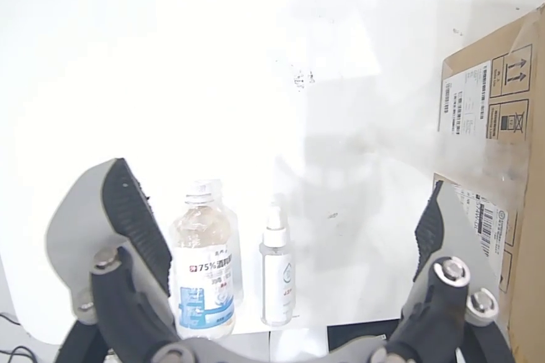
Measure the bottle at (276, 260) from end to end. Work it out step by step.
Actual span: about 14.4 cm
Opposite edges: (276, 203), (278, 326)
Span in the image = sqrt((278 - 276)^2 + (326 - 203)^2) = 123 px
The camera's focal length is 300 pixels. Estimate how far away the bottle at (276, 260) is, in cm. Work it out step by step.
Depth = focal length * actual span / span in the image = 300 * 14.4 / 123 = 35.1 cm
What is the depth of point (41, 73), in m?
0.336
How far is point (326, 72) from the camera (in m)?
0.343
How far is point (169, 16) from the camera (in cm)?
33.2
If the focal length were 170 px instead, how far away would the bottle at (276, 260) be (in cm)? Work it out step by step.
Depth = focal length * actual span / span in the image = 170 * 14.4 / 123 = 19.9 cm
